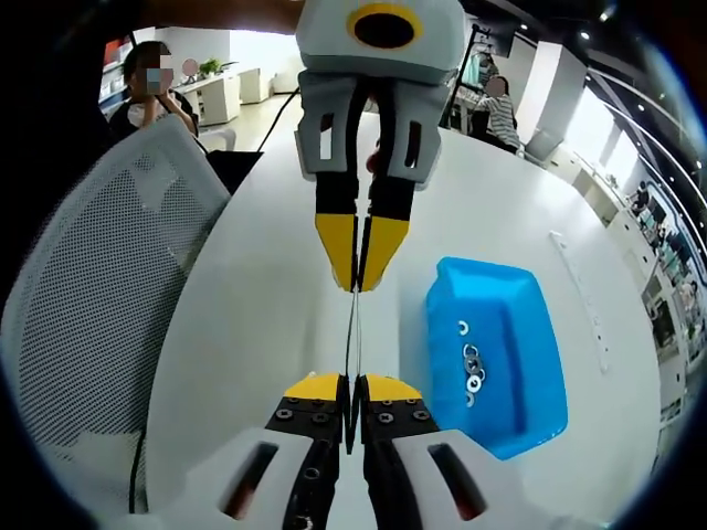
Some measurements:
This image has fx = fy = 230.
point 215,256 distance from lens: 22.3 cm
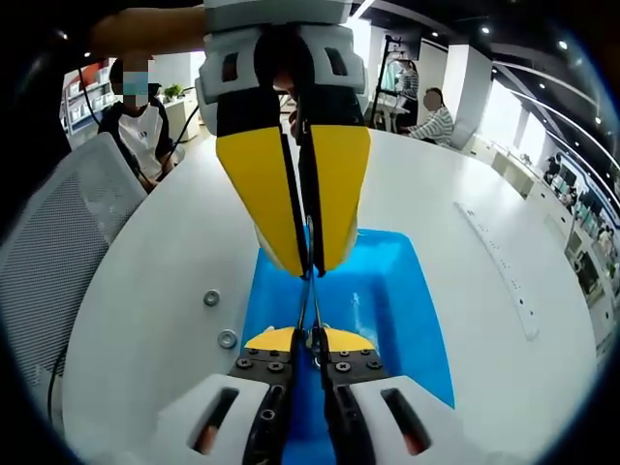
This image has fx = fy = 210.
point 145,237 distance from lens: 20.3 cm
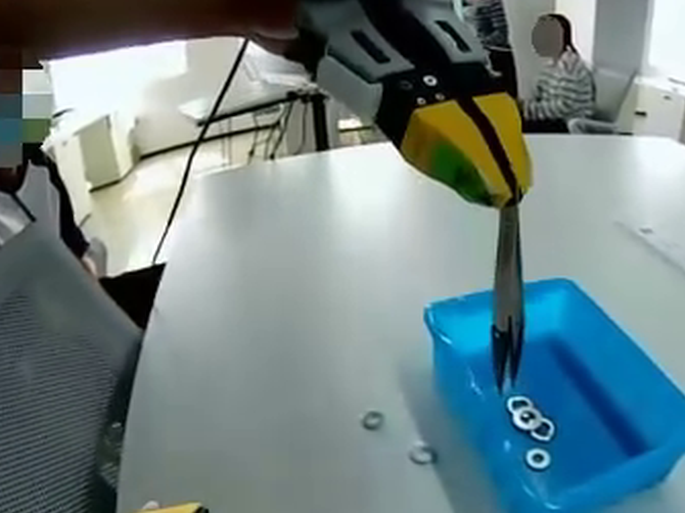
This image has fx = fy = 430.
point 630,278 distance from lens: 37.5 cm
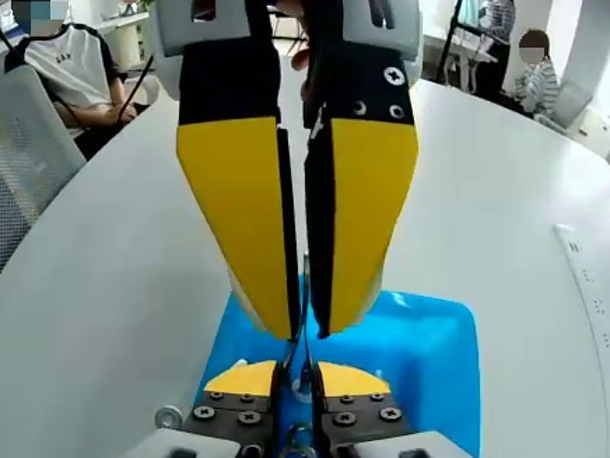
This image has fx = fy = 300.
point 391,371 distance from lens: 15.7 cm
